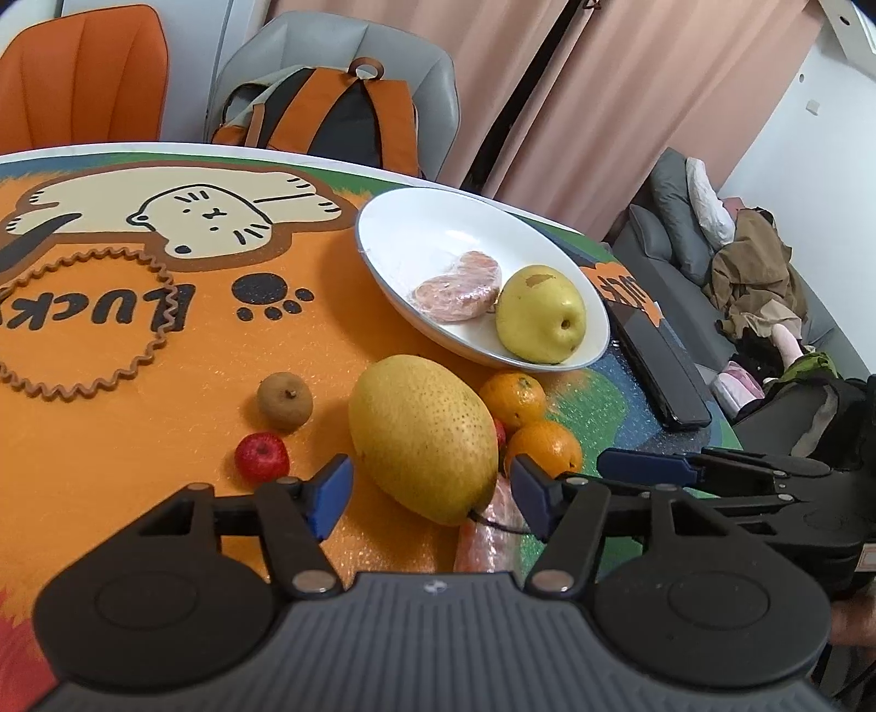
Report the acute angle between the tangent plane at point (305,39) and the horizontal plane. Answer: Around 58 degrees.
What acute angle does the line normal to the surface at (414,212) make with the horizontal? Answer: Around 48 degrees.
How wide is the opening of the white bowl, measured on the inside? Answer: Around 19.7cm.
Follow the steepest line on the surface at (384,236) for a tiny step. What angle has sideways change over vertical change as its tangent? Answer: Around 52 degrees.
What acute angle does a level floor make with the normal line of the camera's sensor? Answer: Around 42 degrees.
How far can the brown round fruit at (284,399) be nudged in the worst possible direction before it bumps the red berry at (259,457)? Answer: Around 1.2cm.
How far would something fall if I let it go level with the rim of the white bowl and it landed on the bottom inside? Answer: Around 3.3cm.
